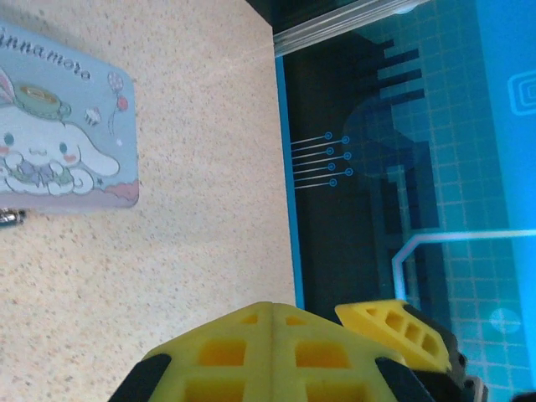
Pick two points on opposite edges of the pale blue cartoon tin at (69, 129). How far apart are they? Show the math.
Real size ≈ 12.9 cm
Edges: (69, 48), (69, 209)
Size in the image = 209 - 48 = 161 px
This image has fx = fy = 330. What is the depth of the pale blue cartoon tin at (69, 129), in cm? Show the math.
Depth = focal length × real size / size in the image = 330 × 12.9 / 161 = 26.4 cm
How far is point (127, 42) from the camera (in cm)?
40.1
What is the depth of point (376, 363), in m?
0.060
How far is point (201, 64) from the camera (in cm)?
52.2
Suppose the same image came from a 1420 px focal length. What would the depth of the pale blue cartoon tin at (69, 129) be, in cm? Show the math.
Depth = focal length × real size / size in the image = 1420 × 12.9 / 161 = 113.8 cm
